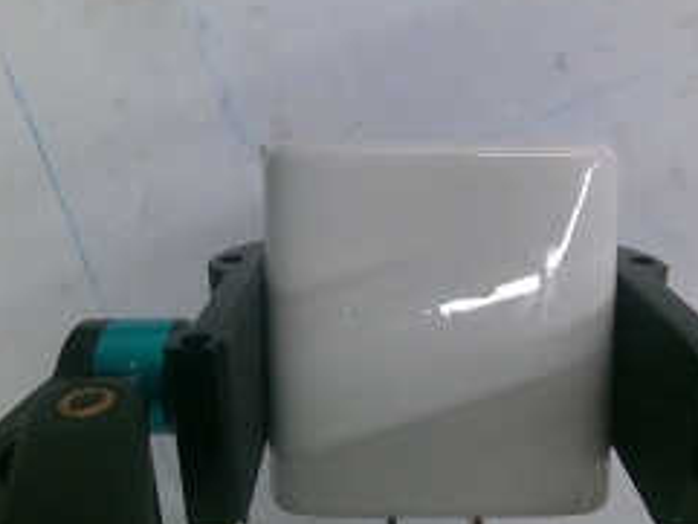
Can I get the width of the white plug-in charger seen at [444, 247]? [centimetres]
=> 4.9 centimetres wide.
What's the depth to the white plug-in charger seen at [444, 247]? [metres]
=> About 0.089 metres.
